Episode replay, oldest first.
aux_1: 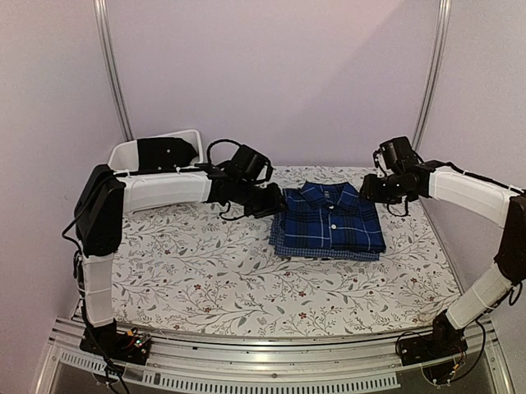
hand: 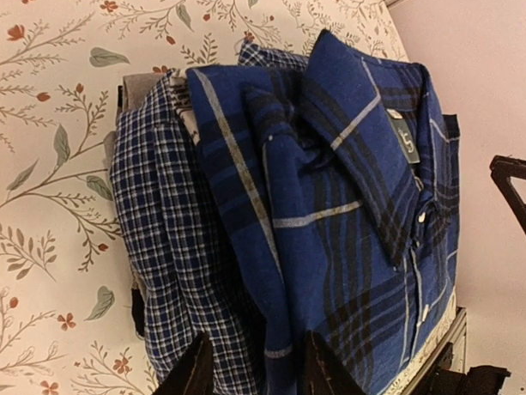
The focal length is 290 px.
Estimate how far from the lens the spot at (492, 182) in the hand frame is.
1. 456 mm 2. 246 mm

1

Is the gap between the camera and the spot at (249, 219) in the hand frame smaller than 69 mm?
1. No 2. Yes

1

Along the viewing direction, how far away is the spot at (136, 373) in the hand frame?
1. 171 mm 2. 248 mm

1

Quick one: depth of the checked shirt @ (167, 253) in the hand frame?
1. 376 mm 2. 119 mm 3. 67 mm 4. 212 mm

2

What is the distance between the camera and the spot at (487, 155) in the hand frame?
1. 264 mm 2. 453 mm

2

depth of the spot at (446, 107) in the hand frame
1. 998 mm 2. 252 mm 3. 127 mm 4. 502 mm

4

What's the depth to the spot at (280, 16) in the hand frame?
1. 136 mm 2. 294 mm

2

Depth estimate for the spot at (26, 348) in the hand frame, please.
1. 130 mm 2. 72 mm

1

